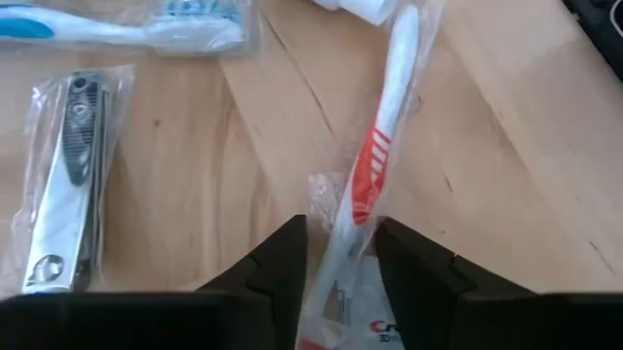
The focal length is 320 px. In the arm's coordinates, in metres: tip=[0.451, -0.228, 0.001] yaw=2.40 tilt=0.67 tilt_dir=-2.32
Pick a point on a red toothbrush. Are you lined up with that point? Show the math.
Red toothbrush: pixel (378, 146)
Where the gripper would land if lowered straight down: (343, 232)
Gap right in the image ~ 0.010 m
Gap up in the image ~ 0.024 m
Image right, in the arm's axes = (cos(yaw), sin(yaw)) = (cos(2.40), sin(2.40)) = (-0.737, 0.675)
Image up, in the arm's axes = (-sin(yaw), cos(yaw)) = (-0.675, -0.737)
Move = gap right * image right + gap up * image up = 0.010 * (-0.737, 0.675) + 0.024 * (-0.675, -0.737) = (-0.024, -0.011) m
Goal = tip + move = (0.451, -0.228) + (-0.024, -0.011) = (0.427, -0.239) m
Length of the move = sqrt((-0.024)**2 + (-0.011)**2) = 0.026 m
Lined up (within 0.02 m)? 0.026 >= 0.02, so no
